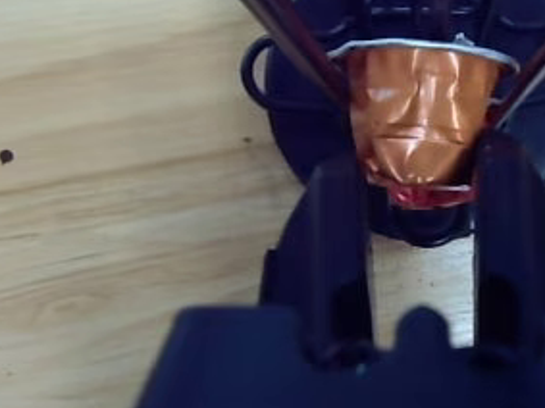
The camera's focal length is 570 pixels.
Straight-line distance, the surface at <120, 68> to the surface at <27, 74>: 32 millimetres.
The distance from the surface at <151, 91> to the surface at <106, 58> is 20 millimetres.
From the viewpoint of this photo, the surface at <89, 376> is 220 millimetres away.
